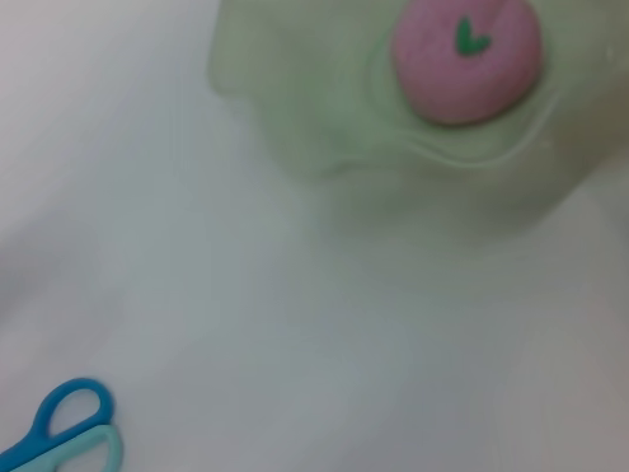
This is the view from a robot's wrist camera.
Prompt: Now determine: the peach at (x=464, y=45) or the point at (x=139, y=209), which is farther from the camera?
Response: The point at (x=139, y=209)

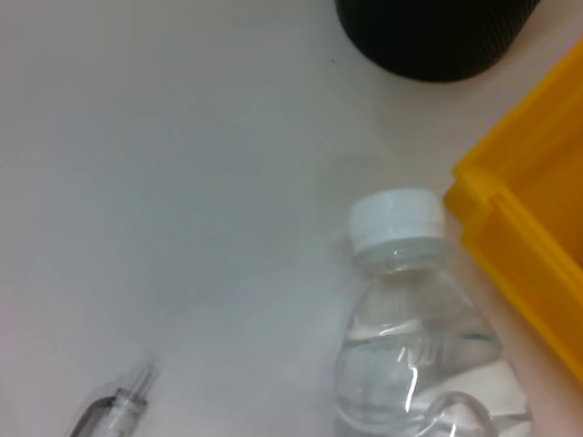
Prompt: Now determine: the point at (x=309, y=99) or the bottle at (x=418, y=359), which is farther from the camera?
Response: The point at (x=309, y=99)

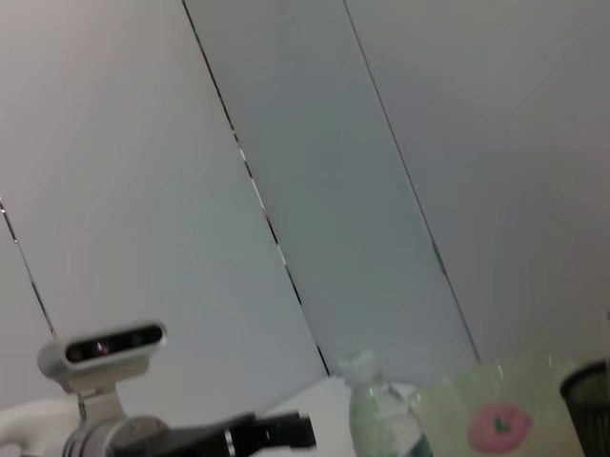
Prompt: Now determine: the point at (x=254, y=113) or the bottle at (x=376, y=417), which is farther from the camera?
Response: The point at (x=254, y=113)

